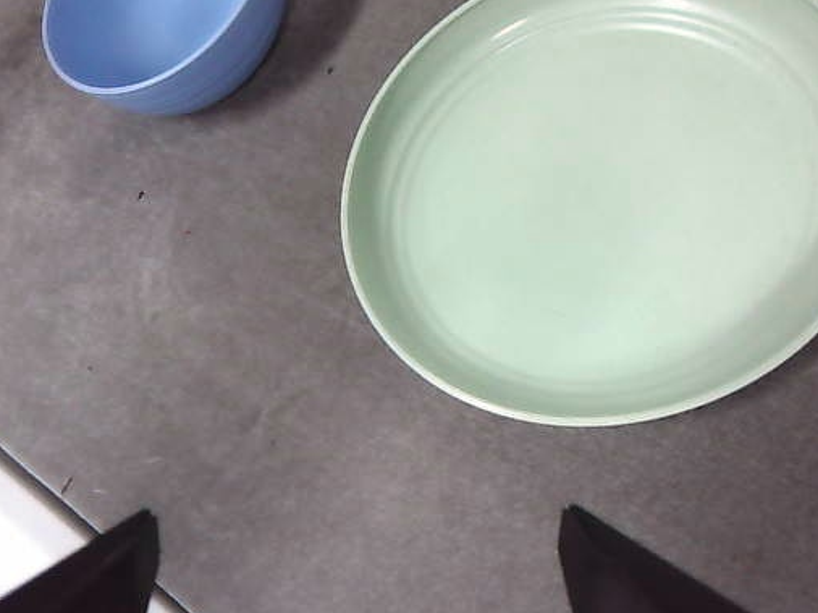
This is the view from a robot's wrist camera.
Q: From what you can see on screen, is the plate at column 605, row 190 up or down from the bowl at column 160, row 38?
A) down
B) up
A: A
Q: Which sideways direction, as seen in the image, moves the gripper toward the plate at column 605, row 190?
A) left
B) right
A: B
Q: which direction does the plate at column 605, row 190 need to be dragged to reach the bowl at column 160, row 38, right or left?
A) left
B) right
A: A
